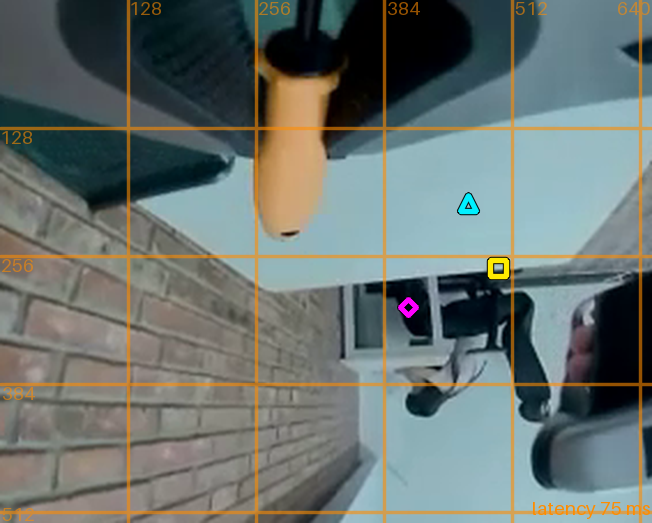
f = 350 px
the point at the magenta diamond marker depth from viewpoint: 80.4 inches
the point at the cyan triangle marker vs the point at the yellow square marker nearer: The point at the cyan triangle marker
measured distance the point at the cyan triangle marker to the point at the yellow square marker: 10.0 inches
